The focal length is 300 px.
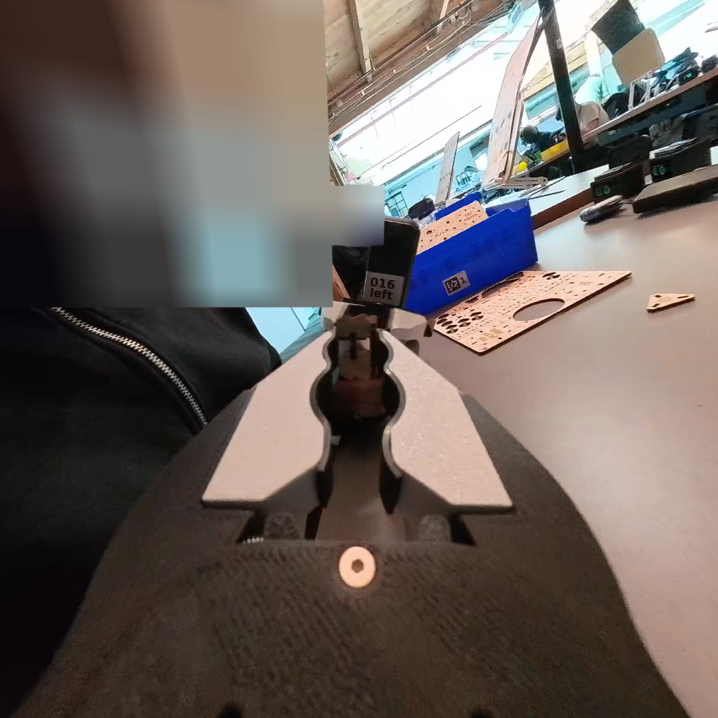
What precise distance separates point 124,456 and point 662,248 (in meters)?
0.529

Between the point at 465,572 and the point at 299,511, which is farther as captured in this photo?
the point at 299,511

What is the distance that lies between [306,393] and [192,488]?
38mm

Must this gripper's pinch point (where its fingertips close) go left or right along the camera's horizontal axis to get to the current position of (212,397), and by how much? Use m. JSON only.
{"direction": "left", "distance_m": 0.115}

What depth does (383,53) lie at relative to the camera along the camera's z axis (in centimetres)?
492.9

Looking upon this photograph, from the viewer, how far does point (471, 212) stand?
0.641 meters

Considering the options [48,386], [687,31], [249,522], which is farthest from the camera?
[687,31]

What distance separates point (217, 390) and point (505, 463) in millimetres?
225

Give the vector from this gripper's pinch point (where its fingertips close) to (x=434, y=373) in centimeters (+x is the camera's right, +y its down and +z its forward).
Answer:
(2.6, 1.9, -5.0)

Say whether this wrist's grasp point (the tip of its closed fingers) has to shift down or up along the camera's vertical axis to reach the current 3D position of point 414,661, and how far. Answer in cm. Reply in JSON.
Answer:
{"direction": "down", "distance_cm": 5.5}

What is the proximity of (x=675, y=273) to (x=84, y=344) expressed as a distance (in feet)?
1.574

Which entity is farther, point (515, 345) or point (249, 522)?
point (515, 345)

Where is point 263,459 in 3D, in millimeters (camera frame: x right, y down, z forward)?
(-23, 24, 72)

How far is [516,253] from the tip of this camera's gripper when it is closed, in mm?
455

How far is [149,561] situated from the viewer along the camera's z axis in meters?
0.054

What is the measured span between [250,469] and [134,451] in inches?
5.74

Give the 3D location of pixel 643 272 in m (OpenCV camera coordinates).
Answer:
(0.297, -0.090, 0.314)

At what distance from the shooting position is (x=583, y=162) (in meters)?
1.322

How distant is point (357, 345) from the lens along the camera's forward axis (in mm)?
137

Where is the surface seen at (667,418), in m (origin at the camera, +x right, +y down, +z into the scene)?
(0.171, 0.033, 0.167)

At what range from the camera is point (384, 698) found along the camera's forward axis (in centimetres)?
3.8

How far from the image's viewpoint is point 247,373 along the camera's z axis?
274 mm

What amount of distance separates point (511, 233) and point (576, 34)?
6481 millimetres

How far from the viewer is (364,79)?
4979 millimetres

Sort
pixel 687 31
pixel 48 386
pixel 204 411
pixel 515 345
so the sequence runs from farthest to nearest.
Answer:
pixel 687 31 → pixel 515 345 → pixel 204 411 → pixel 48 386

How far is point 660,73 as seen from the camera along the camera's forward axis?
6.572 feet

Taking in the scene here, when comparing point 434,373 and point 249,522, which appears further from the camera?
point 434,373
